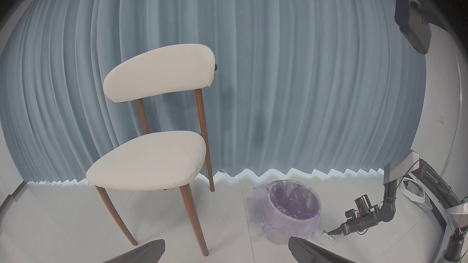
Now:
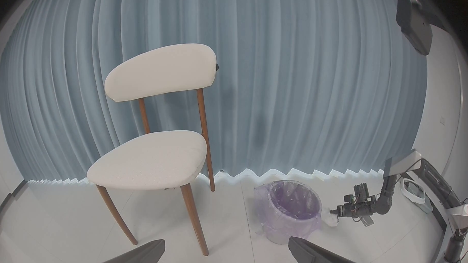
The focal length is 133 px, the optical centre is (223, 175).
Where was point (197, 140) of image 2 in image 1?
[196, 141]
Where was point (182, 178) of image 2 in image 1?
[181, 179]
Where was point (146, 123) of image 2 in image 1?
[145, 124]
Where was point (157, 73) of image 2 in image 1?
[155, 74]
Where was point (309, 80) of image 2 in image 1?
[308, 79]
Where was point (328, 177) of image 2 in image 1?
[328, 176]
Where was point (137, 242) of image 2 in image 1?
[137, 243]
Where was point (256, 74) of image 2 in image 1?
[255, 74]
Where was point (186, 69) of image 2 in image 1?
[185, 69]
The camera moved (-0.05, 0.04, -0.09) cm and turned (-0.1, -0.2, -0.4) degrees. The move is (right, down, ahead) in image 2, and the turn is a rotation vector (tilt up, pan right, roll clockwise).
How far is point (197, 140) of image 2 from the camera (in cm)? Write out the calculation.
Match in image 1: (196, 141)
Lens distortion: small
Corrected for the turn = (196, 141) rotated by (0.1, 0.2, 0.4) degrees = (197, 141)
Disparity in y = 141 - 140 = 1 px, too small to triangulate
Depth by eye ≈ 45.0 cm
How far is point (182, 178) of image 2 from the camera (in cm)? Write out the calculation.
Match in image 1: (181, 179)
Lens distortion: small
Corrected for the turn = (181, 179) rotated by (0.1, 0.2, 0.4) degrees = (181, 178)
Disparity in x = 181 - 182 = -1 px, too small to triangulate
Depth by eye ≈ 29.6 cm
